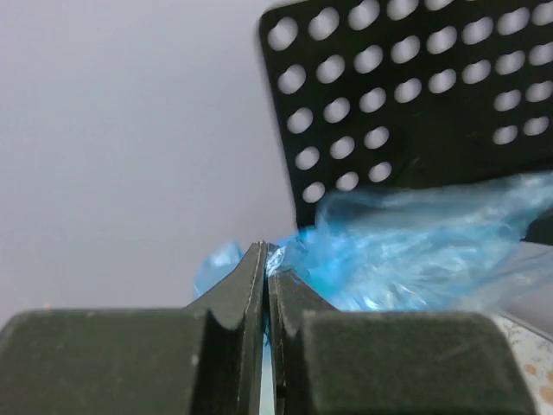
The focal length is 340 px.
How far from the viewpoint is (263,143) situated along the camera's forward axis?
1.450ft

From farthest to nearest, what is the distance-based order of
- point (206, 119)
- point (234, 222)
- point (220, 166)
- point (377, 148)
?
1. point (234, 222)
2. point (220, 166)
3. point (206, 119)
4. point (377, 148)

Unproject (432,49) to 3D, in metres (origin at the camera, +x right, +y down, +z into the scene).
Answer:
(0.181, -0.179, 0.373)

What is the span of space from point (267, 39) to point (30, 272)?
1.426 feet

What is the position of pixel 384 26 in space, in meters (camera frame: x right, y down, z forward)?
(0.121, -0.196, 0.356)

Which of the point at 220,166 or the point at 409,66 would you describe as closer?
the point at 409,66

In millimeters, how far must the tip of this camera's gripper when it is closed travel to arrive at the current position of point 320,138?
262

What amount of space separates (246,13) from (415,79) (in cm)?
20.3

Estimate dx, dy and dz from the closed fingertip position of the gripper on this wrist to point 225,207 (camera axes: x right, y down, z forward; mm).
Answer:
(-61, -22, 334)

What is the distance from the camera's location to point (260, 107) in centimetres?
42.0

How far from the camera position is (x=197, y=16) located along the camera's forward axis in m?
0.38

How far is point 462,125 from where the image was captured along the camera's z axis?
409 millimetres

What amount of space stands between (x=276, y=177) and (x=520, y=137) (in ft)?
1.04

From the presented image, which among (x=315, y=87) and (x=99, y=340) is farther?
(x=315, y=87)

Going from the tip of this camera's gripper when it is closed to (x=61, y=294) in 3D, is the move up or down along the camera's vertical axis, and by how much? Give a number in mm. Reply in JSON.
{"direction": "down", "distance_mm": 104}

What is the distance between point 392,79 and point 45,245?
49.4cm

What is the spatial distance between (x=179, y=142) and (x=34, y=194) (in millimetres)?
202

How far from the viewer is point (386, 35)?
1.180 feet

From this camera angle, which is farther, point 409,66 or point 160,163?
point 160,163

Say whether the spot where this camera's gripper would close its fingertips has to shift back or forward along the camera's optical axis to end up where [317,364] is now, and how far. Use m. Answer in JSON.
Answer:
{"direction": "back", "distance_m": 0.117}

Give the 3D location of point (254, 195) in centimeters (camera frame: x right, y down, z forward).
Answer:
(-2.1, -2.1, 47.5)

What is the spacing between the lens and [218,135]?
1.428ft

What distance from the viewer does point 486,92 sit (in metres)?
0.40

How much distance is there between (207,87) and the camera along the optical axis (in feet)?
1.34

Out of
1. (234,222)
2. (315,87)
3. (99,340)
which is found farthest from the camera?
(234,222)

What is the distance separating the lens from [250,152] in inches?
17.56

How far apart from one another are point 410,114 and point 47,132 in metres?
0.44
